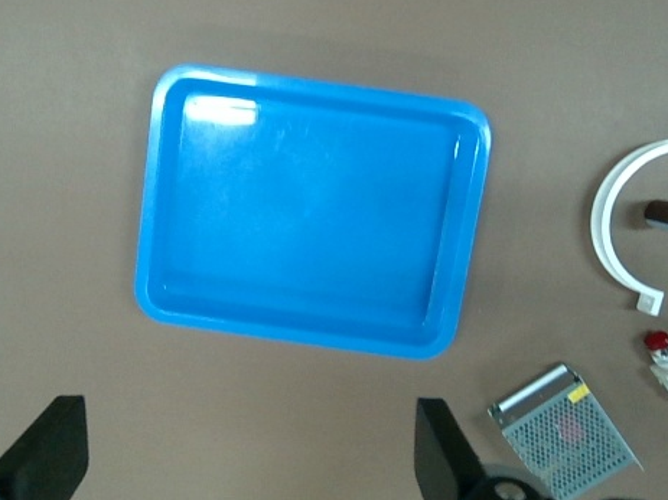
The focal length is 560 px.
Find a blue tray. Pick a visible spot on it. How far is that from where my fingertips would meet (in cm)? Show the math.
Where the fingertips would meet: at (250, 429), depth ≈ 16.4 cm
Blue tray: at (308, 215), depth ≈ 58.8 cm
Forward = object depth - fingertip depth = 58.8 - 16.4 = 42.4 cm
Right of the fingertips ≈ 3.3 cm
Down from the fingertips ≈ -6.5 cm
Total distance = √(forward² + right² + down²) = √(42.4² + 3.3² + (-6.5)²) = 43.0 cm
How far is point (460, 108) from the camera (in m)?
0.537
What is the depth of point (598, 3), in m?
0.549
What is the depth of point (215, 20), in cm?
56.2
